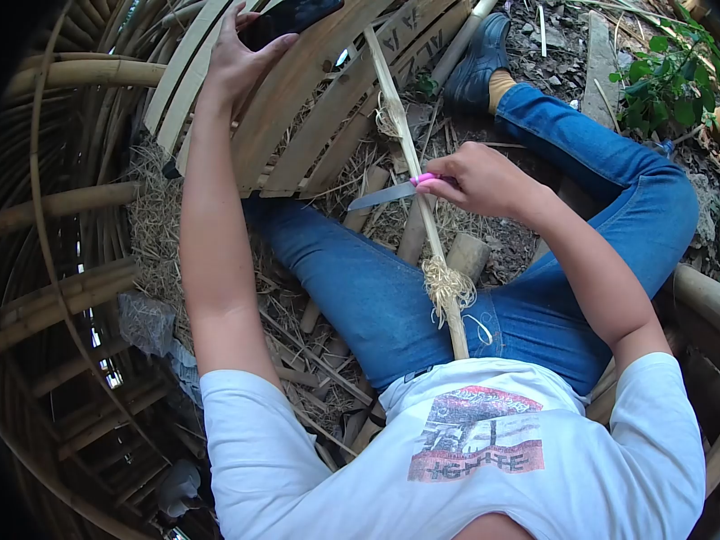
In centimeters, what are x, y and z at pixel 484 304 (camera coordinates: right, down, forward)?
(17.9, 5.0, 37.0)

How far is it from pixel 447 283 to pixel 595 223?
25.9 cm

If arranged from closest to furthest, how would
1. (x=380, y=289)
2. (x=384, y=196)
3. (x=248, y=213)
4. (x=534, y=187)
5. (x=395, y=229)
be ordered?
(x=534, y=187) < (x=384, y=196) < (x=380, y=289) < (x=395, y=229) < (x=248, y=213)

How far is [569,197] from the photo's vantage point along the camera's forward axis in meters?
0.408

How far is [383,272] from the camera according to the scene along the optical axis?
0.451 metres

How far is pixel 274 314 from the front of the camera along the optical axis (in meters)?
0.799

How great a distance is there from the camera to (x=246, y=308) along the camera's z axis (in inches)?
10.37

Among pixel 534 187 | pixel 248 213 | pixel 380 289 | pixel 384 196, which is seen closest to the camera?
pixel 534 187

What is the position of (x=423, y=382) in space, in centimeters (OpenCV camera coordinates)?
(8.3, 14.8, 33.8)

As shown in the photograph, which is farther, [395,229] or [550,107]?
[395,229]

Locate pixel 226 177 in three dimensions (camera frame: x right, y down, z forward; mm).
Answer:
(-144, -99, 261)

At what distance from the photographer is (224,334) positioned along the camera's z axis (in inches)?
9.34

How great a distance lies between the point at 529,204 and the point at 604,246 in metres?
0.107

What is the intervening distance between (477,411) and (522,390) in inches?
2.44

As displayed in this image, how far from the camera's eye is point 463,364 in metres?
0.312

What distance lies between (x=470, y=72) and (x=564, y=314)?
1.493ft

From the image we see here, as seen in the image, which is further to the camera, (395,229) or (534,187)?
(395,229)

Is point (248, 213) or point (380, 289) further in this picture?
point (248, 213)

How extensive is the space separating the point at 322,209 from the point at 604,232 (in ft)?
1.915

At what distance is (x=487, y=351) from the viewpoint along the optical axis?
0.337 m

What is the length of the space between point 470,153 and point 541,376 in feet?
0.888

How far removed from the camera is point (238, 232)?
272mm

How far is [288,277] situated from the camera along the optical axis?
2.420 ft
